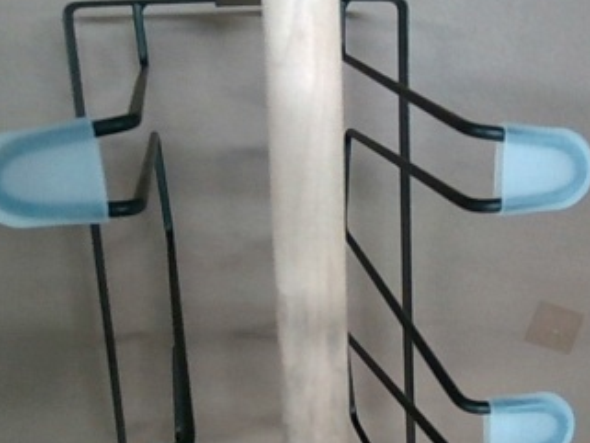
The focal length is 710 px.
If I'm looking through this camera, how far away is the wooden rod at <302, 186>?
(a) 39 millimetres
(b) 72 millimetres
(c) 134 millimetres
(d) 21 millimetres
c
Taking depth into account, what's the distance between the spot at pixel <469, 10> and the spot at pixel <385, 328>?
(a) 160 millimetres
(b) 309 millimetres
a
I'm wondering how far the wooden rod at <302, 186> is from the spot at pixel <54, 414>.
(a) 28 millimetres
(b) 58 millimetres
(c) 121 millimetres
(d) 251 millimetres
d
